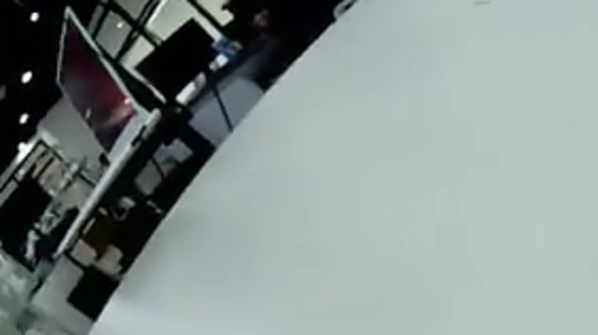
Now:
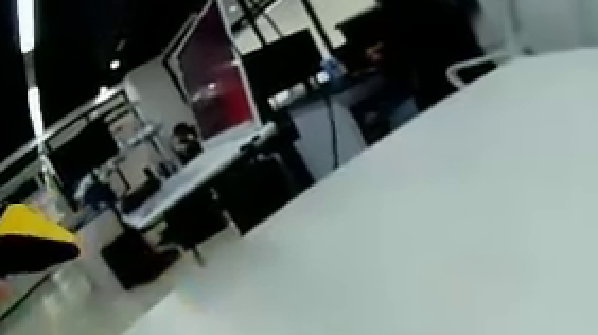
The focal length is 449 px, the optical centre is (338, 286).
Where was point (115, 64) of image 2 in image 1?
[24, 118]
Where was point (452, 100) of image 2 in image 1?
[333, 28]
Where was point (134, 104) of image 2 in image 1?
[55, 149]
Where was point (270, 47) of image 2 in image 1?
[161, 48]
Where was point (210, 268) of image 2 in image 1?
[139, 265]
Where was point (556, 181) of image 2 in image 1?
[429, 54]
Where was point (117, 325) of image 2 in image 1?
out of view
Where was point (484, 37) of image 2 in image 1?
out of view
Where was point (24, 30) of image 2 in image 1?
out of view
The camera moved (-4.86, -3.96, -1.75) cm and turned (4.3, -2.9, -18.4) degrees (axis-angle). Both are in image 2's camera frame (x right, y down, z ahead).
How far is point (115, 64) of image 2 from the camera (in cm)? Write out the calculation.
Same point in image 1: (24, 118)
Lens distortion: too large to triangulate
Estimated depth ≈ 418.2 cm
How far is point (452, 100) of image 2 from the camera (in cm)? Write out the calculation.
Same point in image 1: (333, 28)
Lens distortion: too large to triangulate
Estimated depth ≈ 80.5 cm
